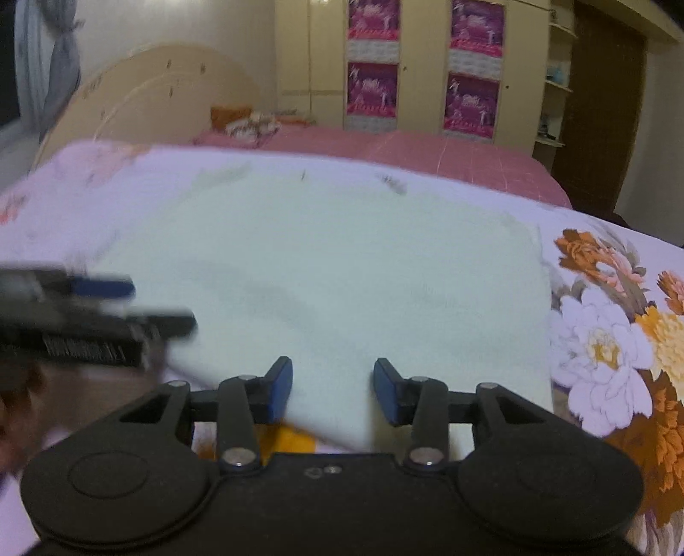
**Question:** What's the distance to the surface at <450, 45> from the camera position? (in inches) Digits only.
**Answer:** 68.4

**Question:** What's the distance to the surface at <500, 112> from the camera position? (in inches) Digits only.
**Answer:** 76.9

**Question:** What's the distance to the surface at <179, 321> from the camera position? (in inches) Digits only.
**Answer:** 7.0

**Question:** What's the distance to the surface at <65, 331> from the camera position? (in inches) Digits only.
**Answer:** 4.1

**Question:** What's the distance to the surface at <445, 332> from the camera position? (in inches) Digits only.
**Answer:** 6.7

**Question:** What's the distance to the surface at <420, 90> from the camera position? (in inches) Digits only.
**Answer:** 81.4

